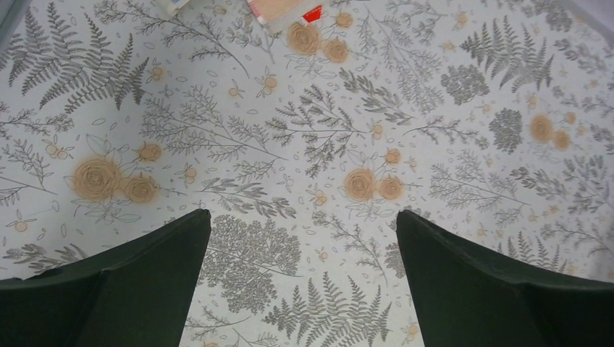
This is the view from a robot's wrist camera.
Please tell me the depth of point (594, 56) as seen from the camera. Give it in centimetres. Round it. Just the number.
46
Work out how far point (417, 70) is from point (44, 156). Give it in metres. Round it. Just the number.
0.42
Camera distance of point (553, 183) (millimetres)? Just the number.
447
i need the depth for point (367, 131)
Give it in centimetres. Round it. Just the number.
38
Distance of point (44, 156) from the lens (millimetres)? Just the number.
295
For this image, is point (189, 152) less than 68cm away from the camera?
yes
